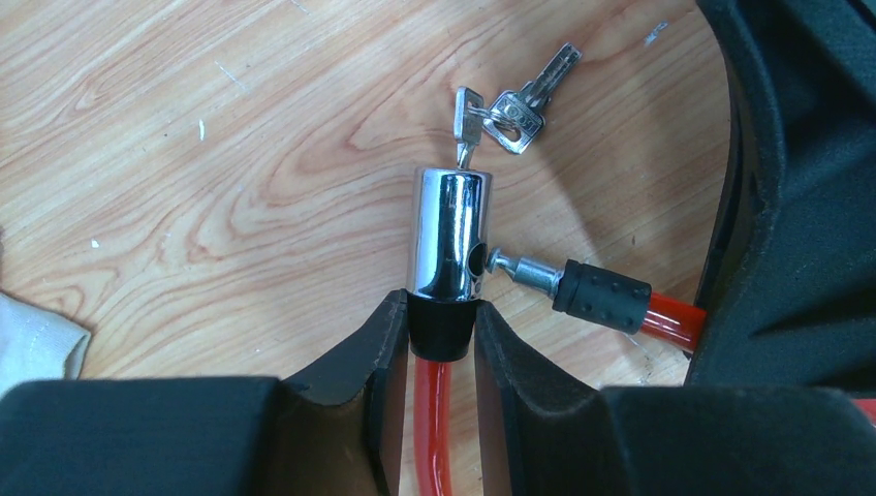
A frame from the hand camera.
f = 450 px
(1) How far in front of the tool tip does the tiny silver-grey metal key at <521, 103> sit along the gripper's axis, ignoring sideways offset?
Solution: 5.6cm along the approach axis.
(2) Operator check: the tiny silver-grey metal key at <521, 103> left or right of TCP?
Solution: right
